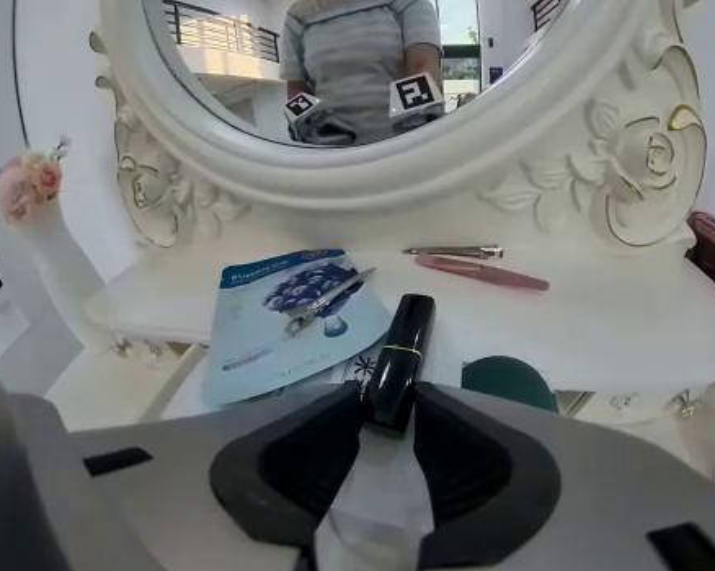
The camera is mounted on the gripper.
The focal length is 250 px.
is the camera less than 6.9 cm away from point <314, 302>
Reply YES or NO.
NO
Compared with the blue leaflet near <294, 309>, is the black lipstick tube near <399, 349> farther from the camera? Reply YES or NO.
NO
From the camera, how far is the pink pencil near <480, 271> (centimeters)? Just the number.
17.3
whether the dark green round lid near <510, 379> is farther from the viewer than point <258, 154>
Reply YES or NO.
NO
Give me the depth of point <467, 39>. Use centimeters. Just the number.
224.8
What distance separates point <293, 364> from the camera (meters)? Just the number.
0.133
